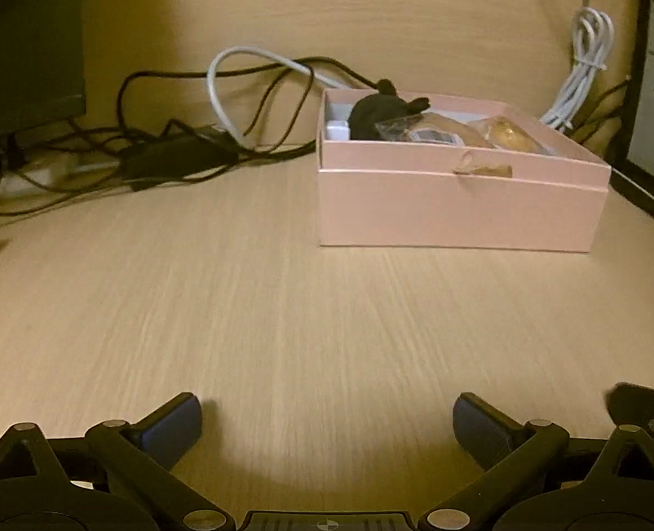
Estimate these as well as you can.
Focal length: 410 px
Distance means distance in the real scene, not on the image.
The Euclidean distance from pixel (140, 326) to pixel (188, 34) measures 0.328 meters.
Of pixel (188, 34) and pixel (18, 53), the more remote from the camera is pixel (188, 34).
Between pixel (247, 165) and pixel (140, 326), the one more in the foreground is pixel (140, 326).
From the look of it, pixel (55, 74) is 0.248 meters from the camera.
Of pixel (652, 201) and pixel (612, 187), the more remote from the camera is pixel (612, 187).
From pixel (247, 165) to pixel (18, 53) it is 0.244 meters.
